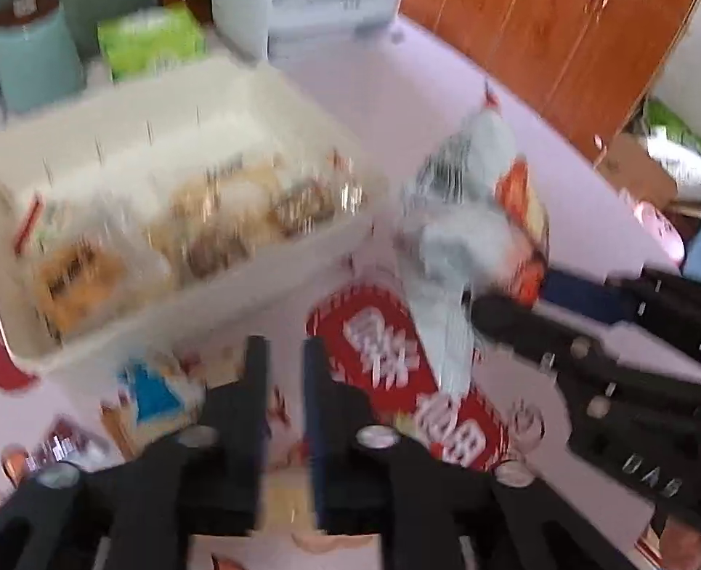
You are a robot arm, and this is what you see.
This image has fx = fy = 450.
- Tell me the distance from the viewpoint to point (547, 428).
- roughly 37.1 cm
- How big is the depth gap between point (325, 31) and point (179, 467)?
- roughly 45.0 cm
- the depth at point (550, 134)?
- roughly 61.5 cm
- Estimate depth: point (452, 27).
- roughly 188.0 cm
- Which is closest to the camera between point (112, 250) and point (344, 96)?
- point (112, 250)
